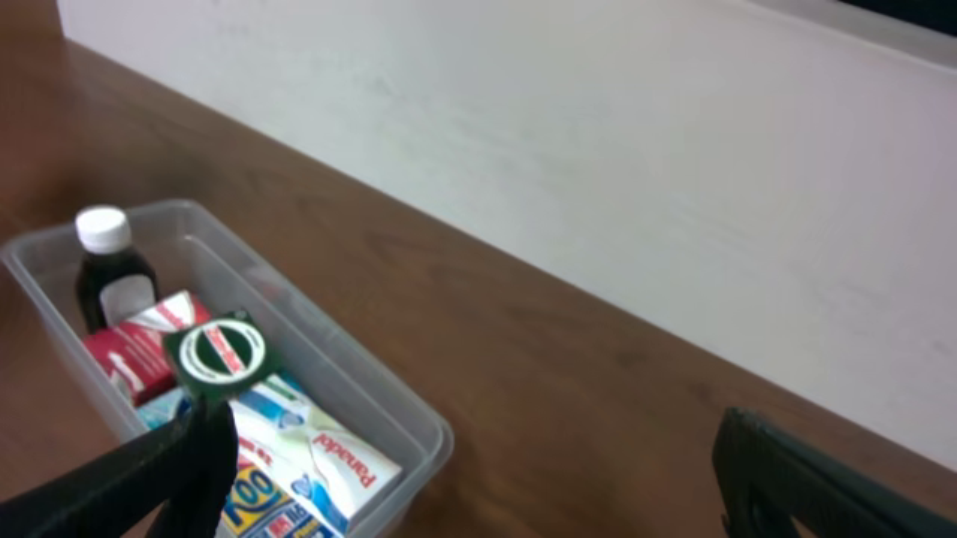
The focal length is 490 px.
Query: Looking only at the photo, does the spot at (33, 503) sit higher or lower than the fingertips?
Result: lower
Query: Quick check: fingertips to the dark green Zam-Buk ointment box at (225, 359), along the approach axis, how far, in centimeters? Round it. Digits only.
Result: 22
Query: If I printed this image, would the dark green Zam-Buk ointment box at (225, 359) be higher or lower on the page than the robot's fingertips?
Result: higher
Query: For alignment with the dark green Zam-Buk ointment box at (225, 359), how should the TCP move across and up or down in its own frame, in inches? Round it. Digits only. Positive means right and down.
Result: (-7, 5)
